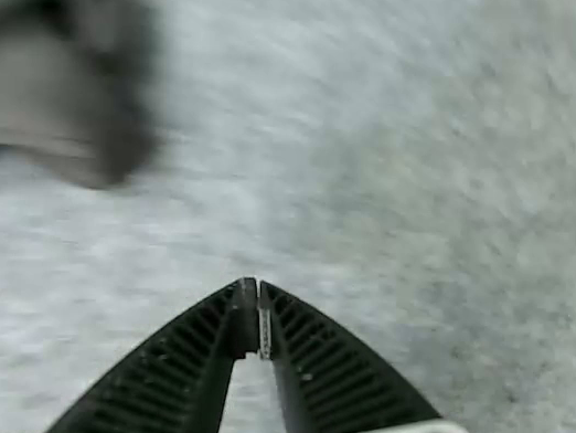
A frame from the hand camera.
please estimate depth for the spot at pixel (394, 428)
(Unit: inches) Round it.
Its depth is about 3in.

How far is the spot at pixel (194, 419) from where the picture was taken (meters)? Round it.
It's about 0.09m away.

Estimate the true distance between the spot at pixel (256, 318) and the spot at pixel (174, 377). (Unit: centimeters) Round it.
About 3cm apart.

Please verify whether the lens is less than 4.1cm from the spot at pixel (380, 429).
no

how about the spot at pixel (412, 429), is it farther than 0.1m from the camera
no

